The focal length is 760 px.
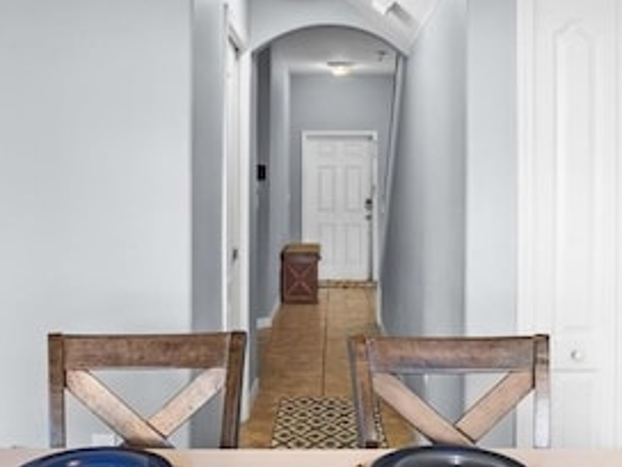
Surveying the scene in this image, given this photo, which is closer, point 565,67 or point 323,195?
point 565,67

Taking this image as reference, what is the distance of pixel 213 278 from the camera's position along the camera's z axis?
330cm

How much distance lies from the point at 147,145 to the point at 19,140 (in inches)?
16.4

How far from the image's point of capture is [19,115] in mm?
2478

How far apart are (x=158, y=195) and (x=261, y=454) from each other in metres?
1.24

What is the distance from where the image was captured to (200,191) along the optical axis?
290 centimetres

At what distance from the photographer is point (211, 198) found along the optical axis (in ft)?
11.0

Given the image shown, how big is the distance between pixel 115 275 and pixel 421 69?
2.31 m

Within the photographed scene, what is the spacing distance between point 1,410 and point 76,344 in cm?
101

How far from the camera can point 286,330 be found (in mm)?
6932

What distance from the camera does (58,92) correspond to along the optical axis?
2.47 m

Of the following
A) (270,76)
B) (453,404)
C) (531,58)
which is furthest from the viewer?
(270,76)

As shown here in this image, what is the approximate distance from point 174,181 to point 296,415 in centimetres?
220

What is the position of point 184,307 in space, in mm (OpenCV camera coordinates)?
(-412, 238, 2499)

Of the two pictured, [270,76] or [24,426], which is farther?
[270,76]

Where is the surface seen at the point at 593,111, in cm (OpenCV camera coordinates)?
(92, -40, 245)

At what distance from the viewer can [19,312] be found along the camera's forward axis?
2.52m

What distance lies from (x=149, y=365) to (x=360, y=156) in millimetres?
8696

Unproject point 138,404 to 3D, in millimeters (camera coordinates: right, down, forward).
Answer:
(-568, 557, 2554)

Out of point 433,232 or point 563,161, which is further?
point 433,232

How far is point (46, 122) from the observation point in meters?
2.48

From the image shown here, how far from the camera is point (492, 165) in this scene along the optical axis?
246cm

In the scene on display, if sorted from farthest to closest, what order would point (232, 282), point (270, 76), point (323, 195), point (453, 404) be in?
point (323, 195) → point (270, 76) → point (232, 282) → point (453, 404)
